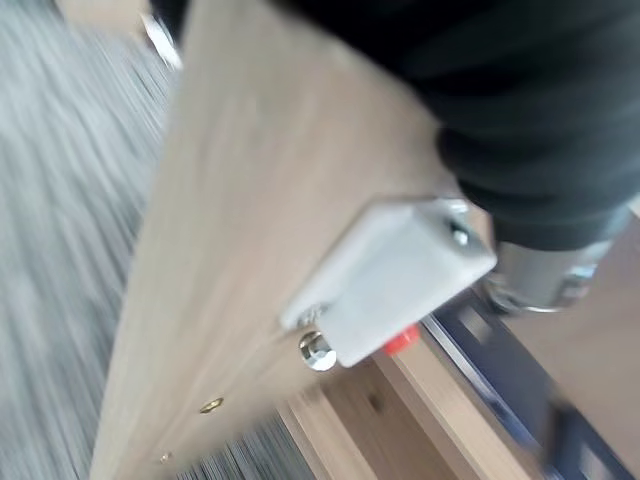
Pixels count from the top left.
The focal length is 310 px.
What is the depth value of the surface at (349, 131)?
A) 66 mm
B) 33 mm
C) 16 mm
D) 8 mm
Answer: A
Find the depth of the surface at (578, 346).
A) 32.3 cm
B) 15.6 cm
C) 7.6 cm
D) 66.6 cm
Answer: D
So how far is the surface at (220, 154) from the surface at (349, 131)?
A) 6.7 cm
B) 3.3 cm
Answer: B
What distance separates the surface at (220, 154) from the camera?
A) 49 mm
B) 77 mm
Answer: B
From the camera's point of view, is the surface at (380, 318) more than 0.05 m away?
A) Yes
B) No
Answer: A
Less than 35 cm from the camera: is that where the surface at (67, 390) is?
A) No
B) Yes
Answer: A
